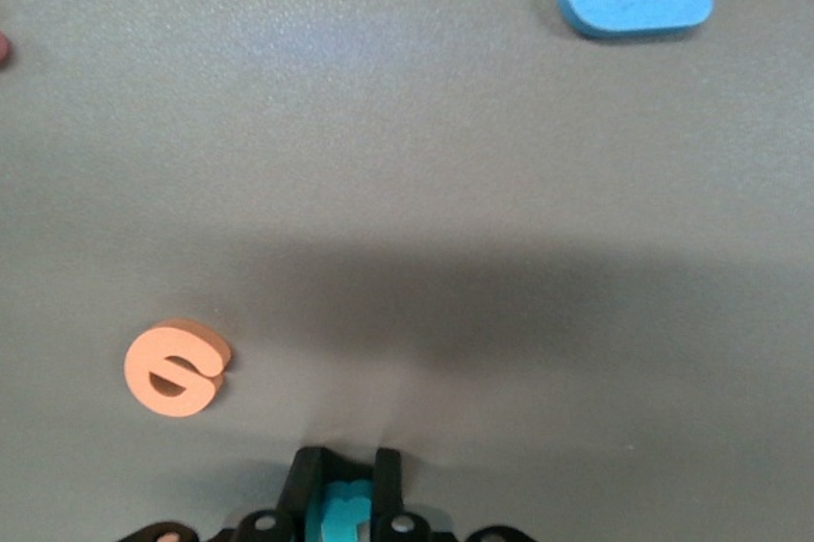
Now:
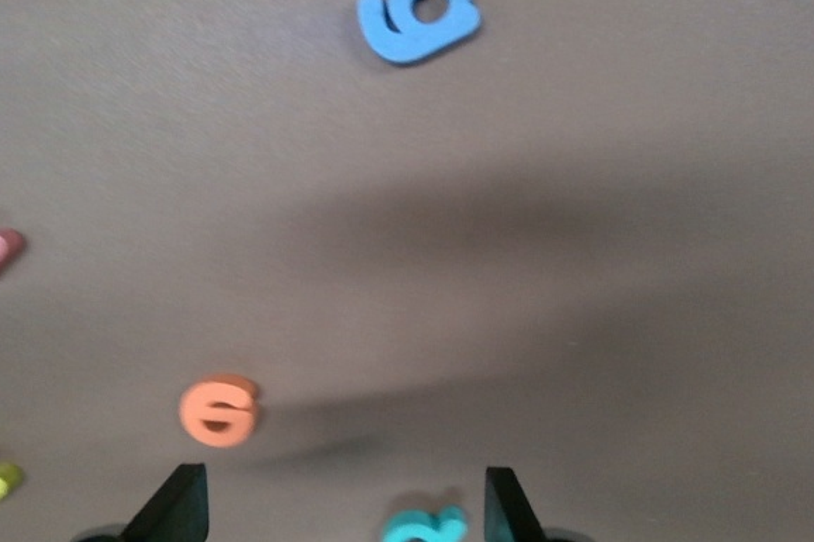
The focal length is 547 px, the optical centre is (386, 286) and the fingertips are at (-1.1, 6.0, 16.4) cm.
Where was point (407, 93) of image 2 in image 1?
[573, 71]
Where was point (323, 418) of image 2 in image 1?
[297, 410]
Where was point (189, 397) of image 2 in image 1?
[147, 341]
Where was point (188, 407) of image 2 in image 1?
[140, 352]
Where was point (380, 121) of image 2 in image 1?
[526, 93]
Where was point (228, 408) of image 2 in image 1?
[188, 369]
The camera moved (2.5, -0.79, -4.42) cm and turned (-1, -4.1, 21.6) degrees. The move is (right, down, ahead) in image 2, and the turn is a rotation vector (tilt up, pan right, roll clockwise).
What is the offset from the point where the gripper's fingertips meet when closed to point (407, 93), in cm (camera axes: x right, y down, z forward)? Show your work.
In image 1: (573, 71)
Lens distortion: small
Without the rotation = (573, 71) rotated by (1, 4.1, -21.6) degrees = (521, -8)
Parallax in x = 521 - 407 = 114 px
Pixels from centre = 521 - 386 = 135 px
Depth = (focal length * move right - pixels from centre * move ahead) / parallax = (547 * 2.5 - 135 * (-4.42)) / 114 = (1367.5 - (-596.7)) / 114 = 1964.2 / 114 = 17.2 cm
Right of the camera = (x - centre x) * depth / focal length = (407 - 386) * 17.2 / 547 = 0.7 cm
Down from the camera = (y - centre y) * depth / focal length = (93 - 286) * 17.2 / 547 = -6.1 cm
From the fingertips = (right, down, depth) - fingertips = (0.7, -6.1, 17.2) - (-1.1, 6.0, 16.4) = (1.8, -12.1, 0.8) cm
Between the fingers? no
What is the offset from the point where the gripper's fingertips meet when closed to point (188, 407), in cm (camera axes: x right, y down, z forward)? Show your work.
In image 1: (140, 352)
Lens distortion: small
Without the rotation = (140, 352) rotated by (1, 4.1, -21.6) degrees = (224, 417)
Parallax in x = 224 - 188 = 36 px
Pixels from centre = 224 - 386 = -162 px
Depth = (focal length * move right - pixels from centre * move ahead) / parallax = (547 * 2.5 - (-162) * (-4.42)) / 36 = (1367.5 - 716.04) / 36 = 651.46 / 36 = 18.1 cm
Right of the camera = (x - centre x) * depth / focal length = (188 - 386) * 18.1 / 547 = -6.6 cm
Down from the camera = (y - centre y) * depth / focal length = (407 - 286) * 18.1 / 547 = 4.0 cm
From the fingertips = (right, down, depth) - fingertips = (-6.6, 4.0, 18.1) - (-1.1, 6.0, 16.4) = (-5.5, -2.0, 1.7) cm
Between the fingers? no
